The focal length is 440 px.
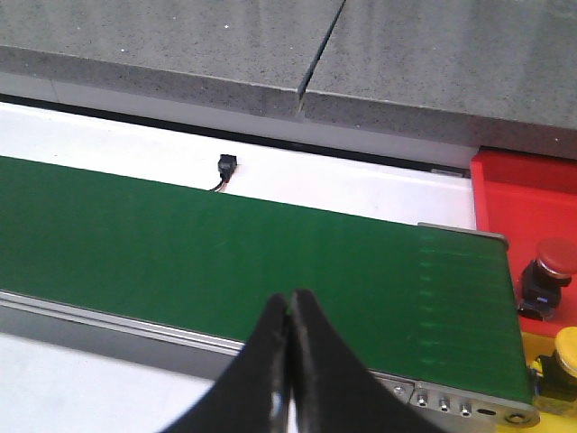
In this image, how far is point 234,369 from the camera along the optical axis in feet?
0.26

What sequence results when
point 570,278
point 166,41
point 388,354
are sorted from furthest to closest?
point 166,41
point 570,278
point 388,354

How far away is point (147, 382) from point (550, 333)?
13.26 inches

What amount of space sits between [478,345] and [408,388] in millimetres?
63

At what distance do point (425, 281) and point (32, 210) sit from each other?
1.161ft

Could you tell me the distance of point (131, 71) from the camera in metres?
0.57

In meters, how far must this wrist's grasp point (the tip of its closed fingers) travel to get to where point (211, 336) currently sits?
0.22

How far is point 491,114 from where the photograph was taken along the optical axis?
0.50 metres

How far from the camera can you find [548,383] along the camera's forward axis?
1.103 feet

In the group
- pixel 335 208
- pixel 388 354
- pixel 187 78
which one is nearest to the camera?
pixel 388 354

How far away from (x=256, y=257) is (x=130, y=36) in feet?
1.39

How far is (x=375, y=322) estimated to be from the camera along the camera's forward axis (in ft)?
1.09

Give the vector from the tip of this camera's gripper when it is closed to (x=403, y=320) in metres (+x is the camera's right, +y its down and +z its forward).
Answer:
(0.085, 0.054, 0.217)

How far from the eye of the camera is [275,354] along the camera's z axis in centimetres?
8.2

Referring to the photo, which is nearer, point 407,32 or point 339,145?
point 339,145

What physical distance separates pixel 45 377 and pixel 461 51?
0.61m

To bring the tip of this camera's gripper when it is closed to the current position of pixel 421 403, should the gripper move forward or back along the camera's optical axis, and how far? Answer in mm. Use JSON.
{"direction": "forward", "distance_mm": 187}

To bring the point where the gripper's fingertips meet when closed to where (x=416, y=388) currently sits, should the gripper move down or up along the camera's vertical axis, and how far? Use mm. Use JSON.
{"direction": "down", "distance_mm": 90}

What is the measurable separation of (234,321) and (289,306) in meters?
0.24

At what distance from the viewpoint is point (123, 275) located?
0.36 m

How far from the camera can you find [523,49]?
624mm

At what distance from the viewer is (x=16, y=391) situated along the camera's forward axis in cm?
36.1

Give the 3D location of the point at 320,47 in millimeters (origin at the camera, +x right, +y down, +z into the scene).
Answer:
(48, -218, 614)

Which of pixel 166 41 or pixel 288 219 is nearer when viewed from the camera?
pixel 288 219

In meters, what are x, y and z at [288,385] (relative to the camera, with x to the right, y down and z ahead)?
(0.001, 0.035, 0.086)

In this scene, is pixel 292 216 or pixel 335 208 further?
pixel 335 208

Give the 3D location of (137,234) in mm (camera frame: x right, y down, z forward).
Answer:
(-129, 25, 388)
